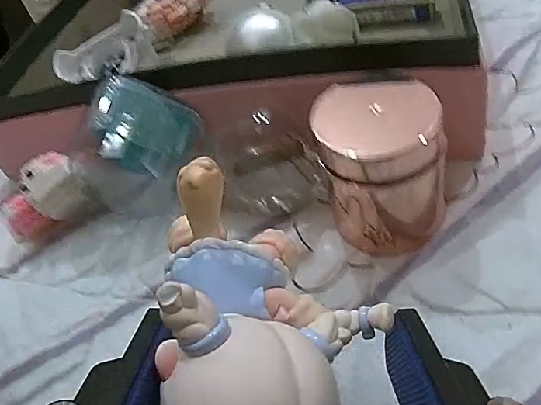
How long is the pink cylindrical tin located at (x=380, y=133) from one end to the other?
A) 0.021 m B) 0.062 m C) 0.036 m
B
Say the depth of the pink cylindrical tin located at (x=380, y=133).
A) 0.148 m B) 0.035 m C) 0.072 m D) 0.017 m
A
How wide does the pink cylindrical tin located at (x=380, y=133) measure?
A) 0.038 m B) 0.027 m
A
